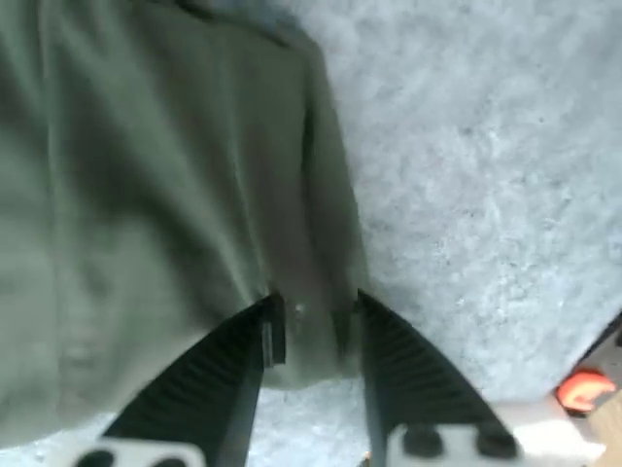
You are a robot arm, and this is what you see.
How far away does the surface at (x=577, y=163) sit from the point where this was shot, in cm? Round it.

about 13 cm

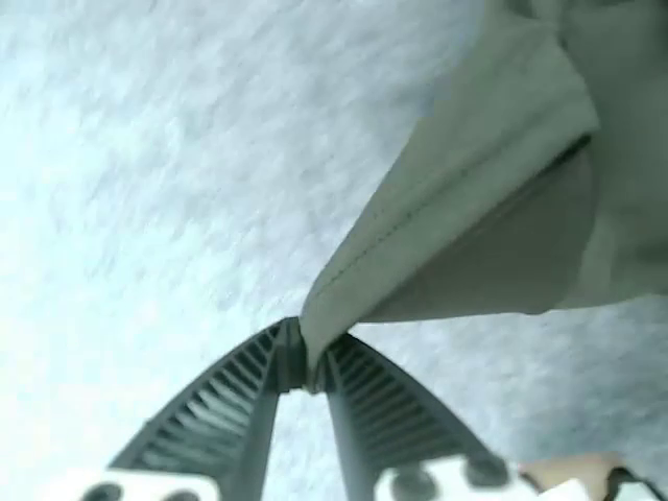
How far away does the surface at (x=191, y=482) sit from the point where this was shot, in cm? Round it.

about 7 cm

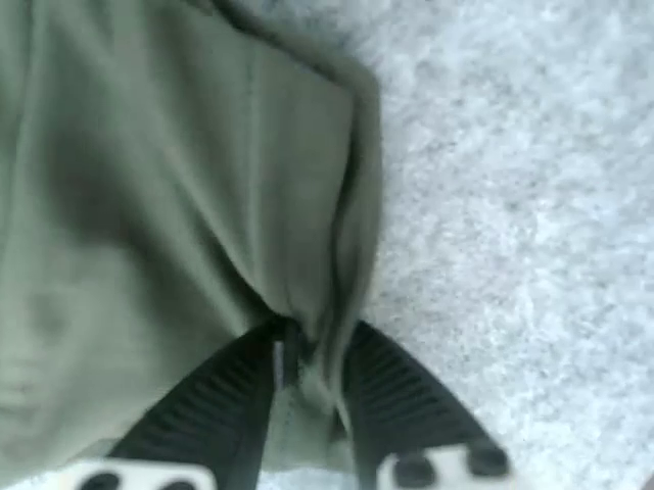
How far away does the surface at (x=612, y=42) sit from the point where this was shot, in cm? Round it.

about 9 cm

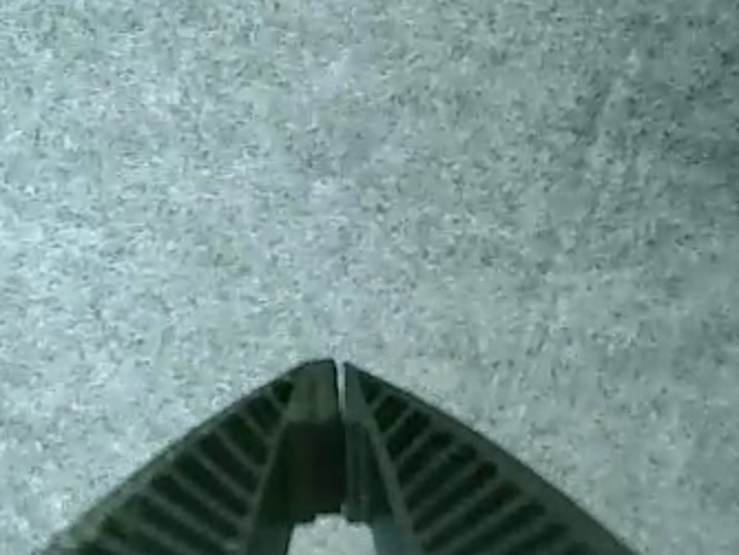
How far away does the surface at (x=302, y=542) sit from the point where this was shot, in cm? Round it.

about 27 cm

